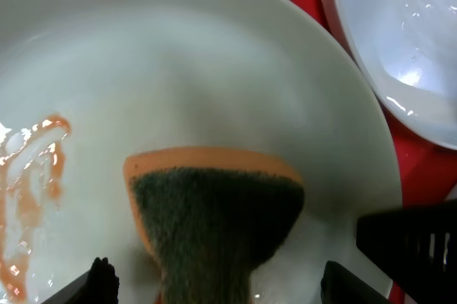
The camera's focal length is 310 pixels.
hand lateral shift for the plate @ (98, 80) (millimetres; count right as positive): -41
the plate @ (98, 80) distance along gripper axis (millimetres): 37
horizontal and vertical end effector correction for the orange-and-dark foam sponge @ (215, 196) (millimetres; positive means right and up): (+0, +27)
wrist-cam vertical offset from the gripper's centerline to the plate @ (98, 80) (millimetres; count up as positive): +54
